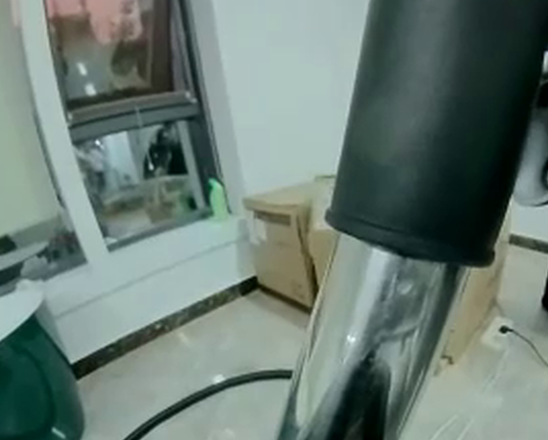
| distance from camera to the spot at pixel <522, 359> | 0.9m |
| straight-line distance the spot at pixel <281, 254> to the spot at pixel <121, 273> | 0.7m |
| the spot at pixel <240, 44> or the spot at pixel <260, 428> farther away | the spot at pixel <240, 44> |
